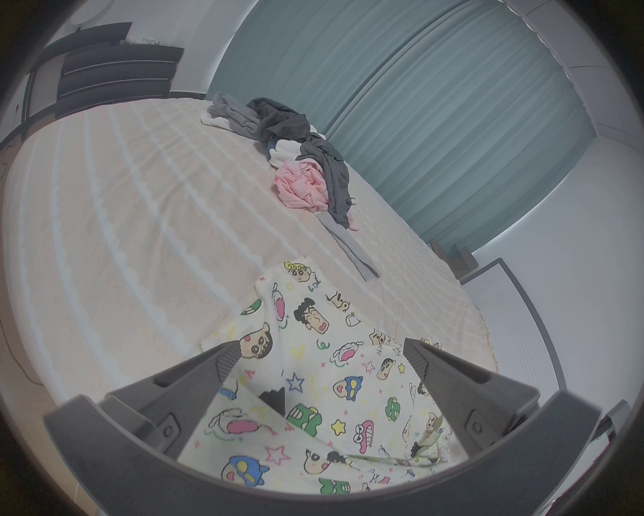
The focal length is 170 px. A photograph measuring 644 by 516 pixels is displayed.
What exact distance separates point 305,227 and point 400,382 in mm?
397

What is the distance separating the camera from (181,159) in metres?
0.271

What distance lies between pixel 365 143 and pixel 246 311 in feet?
4.945

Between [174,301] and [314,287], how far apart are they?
208 millimetres

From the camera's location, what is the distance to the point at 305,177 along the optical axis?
410 mm

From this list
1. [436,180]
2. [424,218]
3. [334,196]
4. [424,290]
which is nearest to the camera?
[334,196]

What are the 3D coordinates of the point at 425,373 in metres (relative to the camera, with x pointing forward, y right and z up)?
(0.066, 0.050, -0.055)

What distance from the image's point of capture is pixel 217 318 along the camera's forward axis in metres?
0.186

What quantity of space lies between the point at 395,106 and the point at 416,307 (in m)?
1.433

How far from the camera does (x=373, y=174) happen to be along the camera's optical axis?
4.466 ft

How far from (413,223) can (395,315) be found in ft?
4.344

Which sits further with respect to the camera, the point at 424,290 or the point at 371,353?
the point at 424,290

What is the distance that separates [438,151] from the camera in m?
1.071

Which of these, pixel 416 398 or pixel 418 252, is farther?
pixel 418 252

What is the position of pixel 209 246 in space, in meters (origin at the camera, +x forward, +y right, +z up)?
(0.230, -0.166, 0.017)

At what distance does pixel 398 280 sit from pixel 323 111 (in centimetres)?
145.1

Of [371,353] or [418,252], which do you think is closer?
[371,353]

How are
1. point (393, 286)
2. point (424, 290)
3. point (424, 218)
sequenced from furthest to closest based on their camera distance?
point (424, 218), point (424, 290), point (393, 286)

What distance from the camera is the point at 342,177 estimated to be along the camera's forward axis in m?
0.477

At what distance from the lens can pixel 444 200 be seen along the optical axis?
4.128ft

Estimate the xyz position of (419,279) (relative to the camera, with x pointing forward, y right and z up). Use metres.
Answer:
(0.694, 0.425, -0.093)

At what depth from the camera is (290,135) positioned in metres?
0.436

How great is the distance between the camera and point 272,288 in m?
0.246
